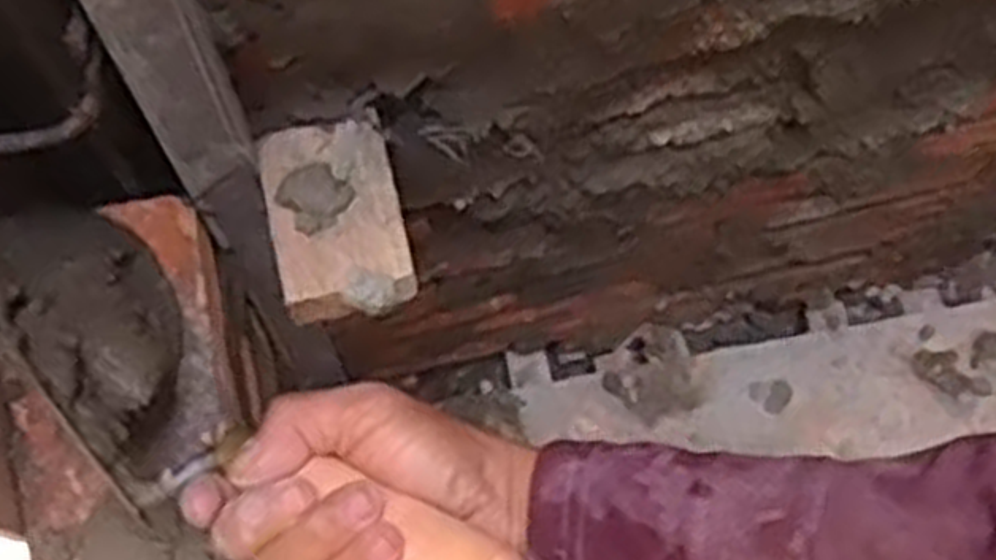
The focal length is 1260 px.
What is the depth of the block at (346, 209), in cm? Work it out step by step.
Edges: (313, 125), (353, 314)
Real size: about 8.9 cm
Size in pixels = sqrt((353 - 313)^2 + (314 - 125)^2) = 193 px
Distance = focal length * real size / size in pixels = 1260 * 8.9 / 193 = 58.1 cm
